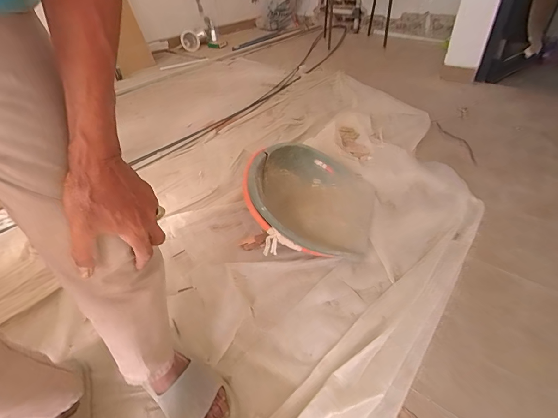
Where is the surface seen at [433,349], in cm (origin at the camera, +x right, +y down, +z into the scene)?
(34.6, 31.3, 70.9)

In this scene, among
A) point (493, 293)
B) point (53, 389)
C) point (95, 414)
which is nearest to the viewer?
point (53, 389)

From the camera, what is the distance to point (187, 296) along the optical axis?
83.1 cm

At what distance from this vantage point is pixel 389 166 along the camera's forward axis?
1.246m

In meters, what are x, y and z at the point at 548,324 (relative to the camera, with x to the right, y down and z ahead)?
(0.619, 0.266, 0.731)

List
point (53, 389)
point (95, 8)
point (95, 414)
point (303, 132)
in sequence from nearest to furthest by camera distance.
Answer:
point (95, 8) < point (53, 389) < point (95, 414) < point (303, 132)

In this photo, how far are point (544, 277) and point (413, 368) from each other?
1.541 feet

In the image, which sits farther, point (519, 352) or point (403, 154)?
point (403, 154)

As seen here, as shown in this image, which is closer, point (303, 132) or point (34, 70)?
point (34, 70)

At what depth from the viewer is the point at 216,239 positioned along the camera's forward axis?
1.020 meters

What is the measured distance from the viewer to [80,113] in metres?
0.305

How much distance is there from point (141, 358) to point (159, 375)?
9.2 centimetres

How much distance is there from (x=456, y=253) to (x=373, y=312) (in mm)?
368

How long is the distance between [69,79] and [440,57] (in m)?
2.469

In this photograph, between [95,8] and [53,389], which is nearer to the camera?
[95,8]

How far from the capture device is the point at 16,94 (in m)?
0.297

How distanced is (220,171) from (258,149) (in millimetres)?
256

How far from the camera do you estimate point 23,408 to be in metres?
0.439

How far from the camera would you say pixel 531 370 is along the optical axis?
658 millimetres

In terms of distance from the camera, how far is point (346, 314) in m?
0.769

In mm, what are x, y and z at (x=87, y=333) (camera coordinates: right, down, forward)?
(-458, 297, 759)

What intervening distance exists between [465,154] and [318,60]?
69.77 inches

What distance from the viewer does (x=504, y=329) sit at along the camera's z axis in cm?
73.7
